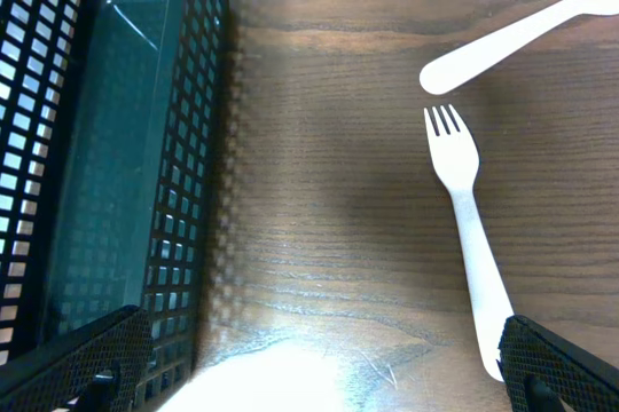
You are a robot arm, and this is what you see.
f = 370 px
**Question:** Would the white spoon located at column 469, row 61 have a bigger row number than the white fork located at column 454, row 153 in an image array where row 0 is the top?
**Answer:** no

**Question:** Of two statements, 'the white fork located at column 454, row 153 is left of the centre' and 'the white fork located at column 454, row 153 is right of the centre', which is true, the first or the second?
**Answer:** the second

**Question:** In a Cartesian frame with y pointing up over the image, would subtracting the y of the white fork located at column 454, row 153 from the y of the white spoon located at column 469, row 61 give a positive or negative number?
**Answer:** positive

